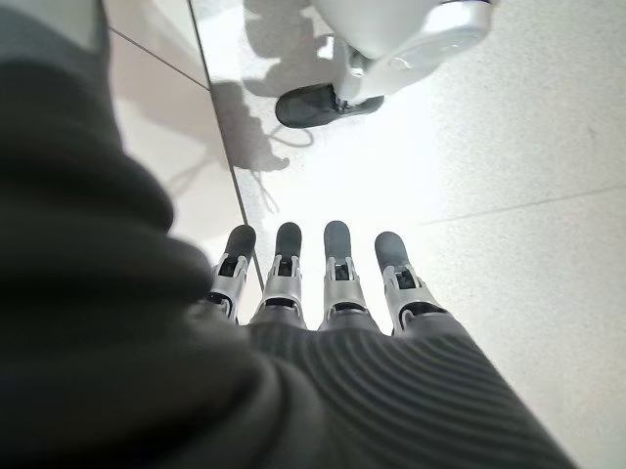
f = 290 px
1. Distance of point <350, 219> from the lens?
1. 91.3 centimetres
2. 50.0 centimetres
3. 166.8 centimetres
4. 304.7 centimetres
2
